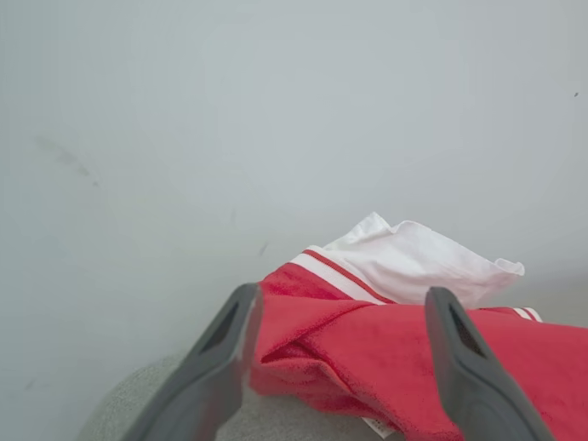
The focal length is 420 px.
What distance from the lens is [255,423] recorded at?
208 millimetres

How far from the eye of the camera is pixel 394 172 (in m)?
0.433

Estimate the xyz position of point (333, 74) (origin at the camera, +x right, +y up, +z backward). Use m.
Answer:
(0.035, 0.125, -0.375)

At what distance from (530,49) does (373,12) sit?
0.599 feet

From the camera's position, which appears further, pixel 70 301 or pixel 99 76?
pixel 70 301

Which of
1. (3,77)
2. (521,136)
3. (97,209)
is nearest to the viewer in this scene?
(3,77)

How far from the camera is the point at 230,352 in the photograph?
0.085 meters

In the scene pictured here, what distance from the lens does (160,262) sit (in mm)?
399

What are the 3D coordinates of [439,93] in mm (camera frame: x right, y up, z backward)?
(143, 126, -411)

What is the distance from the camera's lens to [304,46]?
360 millimetres

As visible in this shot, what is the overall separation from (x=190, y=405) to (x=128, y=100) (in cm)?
31.1

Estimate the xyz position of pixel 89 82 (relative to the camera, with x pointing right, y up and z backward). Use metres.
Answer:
(-0.144, 0.097, -0.328)

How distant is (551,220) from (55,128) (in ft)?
1.857

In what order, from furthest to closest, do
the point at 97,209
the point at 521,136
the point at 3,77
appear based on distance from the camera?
the point at 521,136 > the point at 97,209 > the point at 3,77

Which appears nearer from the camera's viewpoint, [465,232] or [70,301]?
[70,301]

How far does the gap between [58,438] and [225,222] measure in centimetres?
29.8

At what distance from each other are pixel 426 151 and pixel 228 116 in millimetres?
204

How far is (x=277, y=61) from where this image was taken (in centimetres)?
35.9

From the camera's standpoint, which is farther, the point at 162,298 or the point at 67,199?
the point at 162,298

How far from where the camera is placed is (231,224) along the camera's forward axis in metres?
0.404

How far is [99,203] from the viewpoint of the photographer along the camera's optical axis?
36.2cm

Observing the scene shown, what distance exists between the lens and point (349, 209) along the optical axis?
435 mm

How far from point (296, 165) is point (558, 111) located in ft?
1.042
